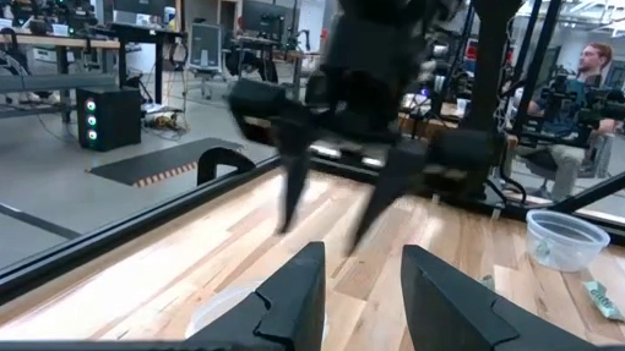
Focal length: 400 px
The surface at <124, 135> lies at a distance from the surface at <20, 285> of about 320.0 cm.
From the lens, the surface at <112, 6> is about 331.5 cm away.
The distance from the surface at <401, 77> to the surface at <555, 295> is 37.9 cm.
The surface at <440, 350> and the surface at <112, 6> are 388.1 cm apart.
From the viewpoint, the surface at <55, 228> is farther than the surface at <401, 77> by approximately 174.0 cm.
